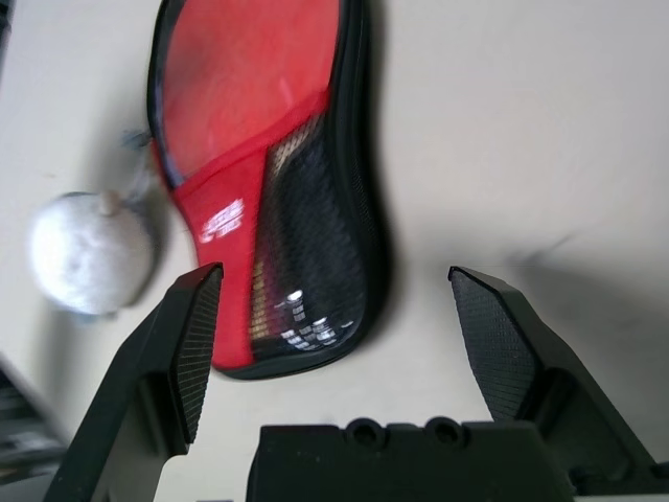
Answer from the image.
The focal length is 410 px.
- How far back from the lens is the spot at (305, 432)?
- 6.3 cm.
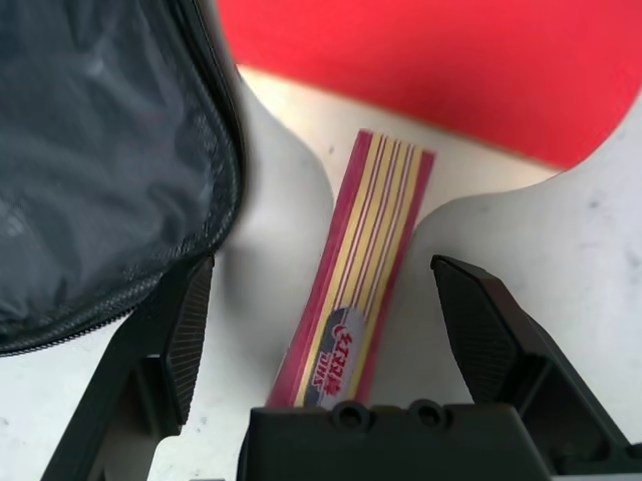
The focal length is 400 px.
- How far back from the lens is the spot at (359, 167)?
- 14.4 cm.
